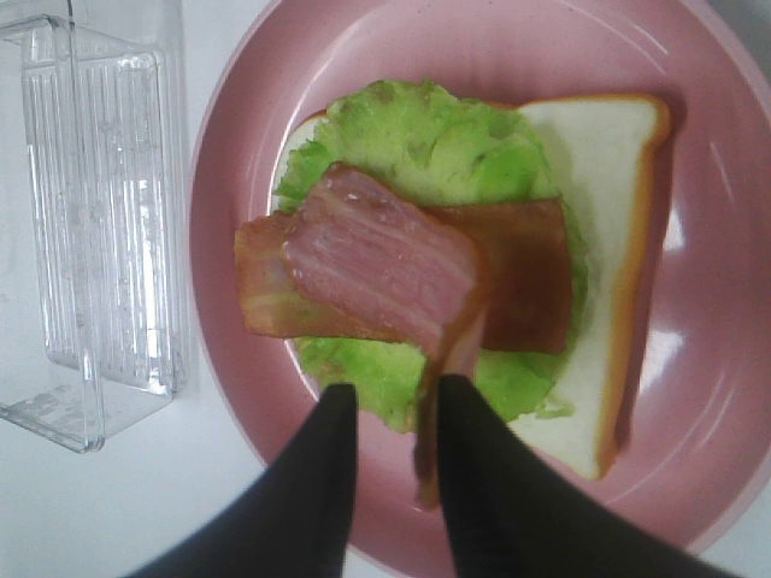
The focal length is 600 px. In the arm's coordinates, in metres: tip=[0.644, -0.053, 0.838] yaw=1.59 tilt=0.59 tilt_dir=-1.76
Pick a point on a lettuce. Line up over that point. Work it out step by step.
Lettuce: at (434, 145)
Where the gripper would land: (529, 355)
Gap right in the picture ≈ -0.035 m
Gap up in the picture ≈ 0.058 m
Picture right, in the arm's axes = (cos(yaw), sin(yaw)) = (cos(1.59), sin(1.59)) = (-0.019, 1.000)
Picture up, in the arm's axes = (-sin(yaw), cos(yaw)) = (-1.000, -0.019)
Move = gap right × picture right + gap up × picture up = -0.035 × (-0.019, 1.000) + 0.058 × (-1.000, -0.019) = (-0.057, -0.036) m
Goal = tip + move = (0.644, -0.053) + (-0.057, -0.036) = (0.587, -0.089) m
Distance to move = √((-0.057)² + (-0.036)²) = 0.067 m
Lined up already (within 0.02 m)? 0.067 ≥ 0.02, so no
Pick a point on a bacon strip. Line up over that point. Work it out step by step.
Bacon strip: at (386, 258)
Where the gripper would land: (529, 355)
Gap right in the picture ≈ -0.047 m
Gap up in the picture ≈ 0.023 m
Picture right, in the arm's axes = (cos(yaw), sin(yaw)) = (cos(1.59), sin(1.59)) = (-0.019, 1.000)
Picture up, in the arm's axes = (-sin(yaw), cos(yaw)) = (-1.000, -0.019)
Move = gap right × picture right + gap up × picture up = -0.047 × (-0.019, 1.000) + 0.023 × (-1.000, -0.019) = (-0.022, -0.047) m
Goal = tip + move = (0.644, -0.053) + (-0.022, -0.047) = (0.622, -0.100) m
Distance to move = √((-0.022)² + (-0.047)²) = 0.052 m
Lined up already (within 0.02 m)? 0.052 ≥ 0.02, so no
